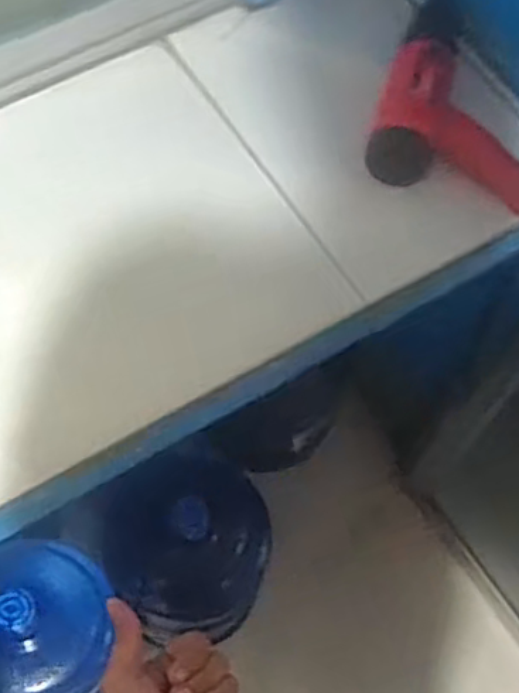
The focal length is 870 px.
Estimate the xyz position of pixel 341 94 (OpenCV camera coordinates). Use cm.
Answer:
(8.8, -27.3, 99.6)

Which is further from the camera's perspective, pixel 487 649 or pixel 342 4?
pixel 487 649

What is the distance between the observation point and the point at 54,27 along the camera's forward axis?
992 millimetres

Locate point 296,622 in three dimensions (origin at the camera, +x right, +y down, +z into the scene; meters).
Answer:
(0.069, 0.521, 1.600)

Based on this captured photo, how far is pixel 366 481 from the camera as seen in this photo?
1680mm

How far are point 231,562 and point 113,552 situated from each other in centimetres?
18.1

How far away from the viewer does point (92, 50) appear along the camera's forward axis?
1.04 m

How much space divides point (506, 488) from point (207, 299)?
999 mm

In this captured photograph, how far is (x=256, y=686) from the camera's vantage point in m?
1.52

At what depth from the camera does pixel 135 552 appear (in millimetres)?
1298

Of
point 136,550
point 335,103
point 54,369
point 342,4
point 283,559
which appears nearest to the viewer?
point 54,369

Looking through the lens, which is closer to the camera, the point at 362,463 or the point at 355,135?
the point at 355,135

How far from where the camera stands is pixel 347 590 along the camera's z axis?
1.65 meters

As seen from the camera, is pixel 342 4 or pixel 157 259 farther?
pixel 342 4

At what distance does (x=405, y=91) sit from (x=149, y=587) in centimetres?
78.7

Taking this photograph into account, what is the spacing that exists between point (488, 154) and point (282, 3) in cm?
33.3

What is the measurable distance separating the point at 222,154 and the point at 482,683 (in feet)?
3.81

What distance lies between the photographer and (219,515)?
1285 millimetres

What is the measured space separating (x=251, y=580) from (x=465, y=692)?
1.934ft

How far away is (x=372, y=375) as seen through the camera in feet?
5.53

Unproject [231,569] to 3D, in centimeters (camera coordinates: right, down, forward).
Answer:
(-4.3, 33.7, 128.6)

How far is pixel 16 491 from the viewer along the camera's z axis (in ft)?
2.71

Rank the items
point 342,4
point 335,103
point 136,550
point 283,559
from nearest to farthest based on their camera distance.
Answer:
point 335,103 → point 342,4 → point 136,550 → point 283,559
